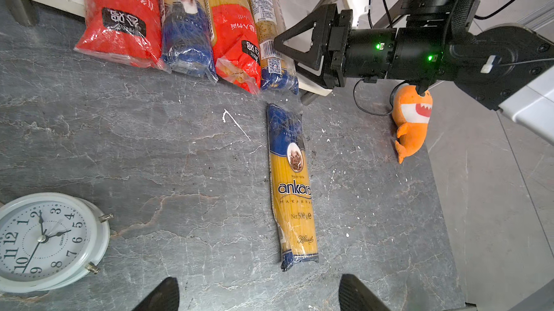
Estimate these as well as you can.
Suppose a light puff of air blows the pasta pack at column 288, row 163 slightly toward the camera's left. Do the pasta pack at column 288, row 163 and the white clock at column 39, row 244 end up further apart or closer together?
A) closer together
B) further apart
Answer: A
Horizontally in the camera view, the space between the white clock at column 39, row 244 and the pasta pack at column 288, row 163 lies on which side of the white clock at column 39, row 244, left or right?
A) right
B) left
Answer: A
Would a line sliding down from the top of the photo reach the pasta pack at column 288, row 163 before the white clock at column 39, row 244?
A) no
B) yes
Answer: B
